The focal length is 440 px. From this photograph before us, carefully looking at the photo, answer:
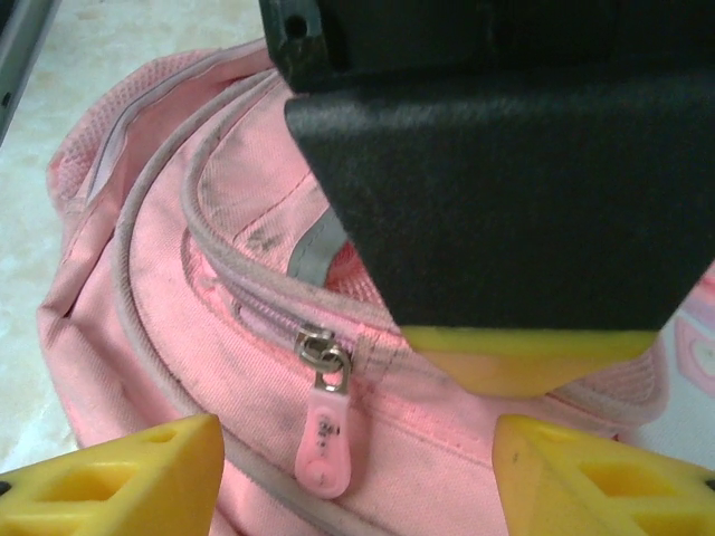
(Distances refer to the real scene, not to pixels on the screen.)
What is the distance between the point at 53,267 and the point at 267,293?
0.201 meters

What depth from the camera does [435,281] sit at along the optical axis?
62mm

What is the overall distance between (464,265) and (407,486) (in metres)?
0.076

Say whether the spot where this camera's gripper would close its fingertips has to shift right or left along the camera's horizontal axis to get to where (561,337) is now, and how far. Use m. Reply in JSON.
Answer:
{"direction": "right", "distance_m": 0.029}

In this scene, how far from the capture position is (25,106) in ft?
0.980

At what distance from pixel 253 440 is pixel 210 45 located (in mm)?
342

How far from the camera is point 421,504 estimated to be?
0.364 ft

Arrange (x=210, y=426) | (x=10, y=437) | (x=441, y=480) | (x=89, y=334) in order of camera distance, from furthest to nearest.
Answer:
(x=10, y=437) > (x=89, y=334) > (x=441, y=480) > (x=210, y=426)

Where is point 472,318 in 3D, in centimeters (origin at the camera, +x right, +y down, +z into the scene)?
(1.7, 0.7, 6.4)

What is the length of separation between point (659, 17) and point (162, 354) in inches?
5.08

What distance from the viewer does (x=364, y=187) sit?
56mm

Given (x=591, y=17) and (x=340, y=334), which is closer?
(x=591, y=17)

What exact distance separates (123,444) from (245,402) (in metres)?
0.043

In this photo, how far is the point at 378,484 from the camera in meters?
0.112

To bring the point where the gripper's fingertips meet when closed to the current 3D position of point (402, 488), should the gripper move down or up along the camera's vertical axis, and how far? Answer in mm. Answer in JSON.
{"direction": "down", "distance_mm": 20}

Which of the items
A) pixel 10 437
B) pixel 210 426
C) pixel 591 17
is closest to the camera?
pixel 591 17

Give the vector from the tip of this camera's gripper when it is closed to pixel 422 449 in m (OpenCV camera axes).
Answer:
(0.016, 0.010, 0.018)

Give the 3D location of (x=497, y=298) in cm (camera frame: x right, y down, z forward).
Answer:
(2.0, 0.4, 6.1)

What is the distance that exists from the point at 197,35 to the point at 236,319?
33.1 cm

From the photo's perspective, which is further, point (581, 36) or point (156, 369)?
point (156, 369)

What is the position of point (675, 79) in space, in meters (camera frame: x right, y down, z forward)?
(0.033, -0.020, 0.045)

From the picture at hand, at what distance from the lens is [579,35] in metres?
0.047

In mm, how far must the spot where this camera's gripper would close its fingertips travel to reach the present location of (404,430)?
23

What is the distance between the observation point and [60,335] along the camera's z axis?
0.458 feet

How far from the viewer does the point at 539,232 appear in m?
0.055

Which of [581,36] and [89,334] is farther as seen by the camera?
[89,334]

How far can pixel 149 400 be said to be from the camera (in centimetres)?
13.4
